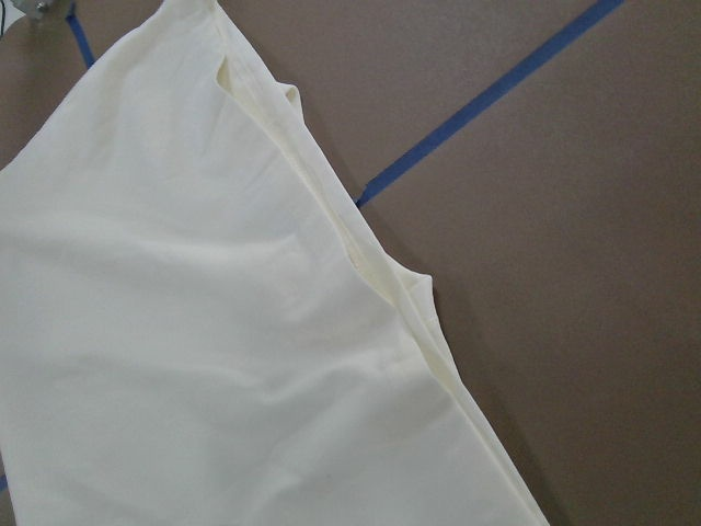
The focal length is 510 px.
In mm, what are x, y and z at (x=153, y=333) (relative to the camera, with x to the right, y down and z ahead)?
(-131, 48, 334)

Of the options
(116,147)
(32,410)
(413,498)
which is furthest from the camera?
(116,147)

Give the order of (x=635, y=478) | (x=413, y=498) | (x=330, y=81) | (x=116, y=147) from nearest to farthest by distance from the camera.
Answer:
(x=635, y=478) < (x=413, y=498) < (x=330, y=81) < (x=116, y=147)

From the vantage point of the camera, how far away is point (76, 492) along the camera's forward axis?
0.336 meters

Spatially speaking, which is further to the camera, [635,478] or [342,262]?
[342,262]

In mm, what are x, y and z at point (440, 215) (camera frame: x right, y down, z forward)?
(49, -25, 280)

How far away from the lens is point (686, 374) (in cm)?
21.8

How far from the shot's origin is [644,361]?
22.5cm

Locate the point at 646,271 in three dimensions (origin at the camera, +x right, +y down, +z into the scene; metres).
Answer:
(0.136, 0.005, 0.232)

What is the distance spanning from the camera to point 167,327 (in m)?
0.330

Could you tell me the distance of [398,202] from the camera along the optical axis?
292mm

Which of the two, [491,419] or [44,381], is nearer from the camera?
[491,419]

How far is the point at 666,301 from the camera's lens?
0.743 ft

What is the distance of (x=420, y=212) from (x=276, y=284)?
0.308 ft

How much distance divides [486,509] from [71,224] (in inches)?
14.35

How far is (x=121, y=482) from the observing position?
0.322m

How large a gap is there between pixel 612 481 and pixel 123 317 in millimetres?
308

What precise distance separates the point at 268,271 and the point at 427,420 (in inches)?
4.98

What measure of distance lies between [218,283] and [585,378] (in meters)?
0.212

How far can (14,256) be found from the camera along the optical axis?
1.401 ft

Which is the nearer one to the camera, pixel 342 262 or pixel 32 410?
pixel 342 262

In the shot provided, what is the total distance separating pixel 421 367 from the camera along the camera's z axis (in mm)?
243
